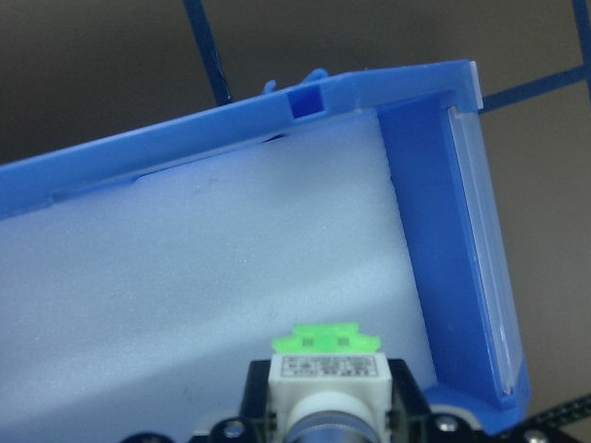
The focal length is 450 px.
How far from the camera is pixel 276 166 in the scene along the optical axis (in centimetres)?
27.6

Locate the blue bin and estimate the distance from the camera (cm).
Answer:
(446,173), 24.7 cm

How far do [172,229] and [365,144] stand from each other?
0.430 feet

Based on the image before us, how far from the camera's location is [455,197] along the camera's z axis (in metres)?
0.246

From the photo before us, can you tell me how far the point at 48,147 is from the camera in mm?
263

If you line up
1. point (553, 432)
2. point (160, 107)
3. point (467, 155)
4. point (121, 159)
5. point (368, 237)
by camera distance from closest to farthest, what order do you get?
point (553, 432) → point (121, 159) → point (467, 155) → point (160, 107) → point (368, 237)

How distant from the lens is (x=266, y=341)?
29.1 cm

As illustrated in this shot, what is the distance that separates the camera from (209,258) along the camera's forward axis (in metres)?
0.277

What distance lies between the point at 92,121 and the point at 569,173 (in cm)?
31.8

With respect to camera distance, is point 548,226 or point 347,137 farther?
point 548,226

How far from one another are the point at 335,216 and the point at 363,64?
9.8 cm

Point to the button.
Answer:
(326, 369)

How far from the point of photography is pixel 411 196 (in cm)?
28.0

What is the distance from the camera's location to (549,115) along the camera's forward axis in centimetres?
30.7

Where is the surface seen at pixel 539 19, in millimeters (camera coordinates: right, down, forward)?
(161, -134, 295)

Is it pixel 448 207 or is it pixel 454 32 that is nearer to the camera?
pixel 448 207

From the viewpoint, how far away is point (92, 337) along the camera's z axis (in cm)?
27.0

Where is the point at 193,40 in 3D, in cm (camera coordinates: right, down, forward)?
(-6.1, -10.8, 26.5)

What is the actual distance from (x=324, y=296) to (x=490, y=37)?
202 mm
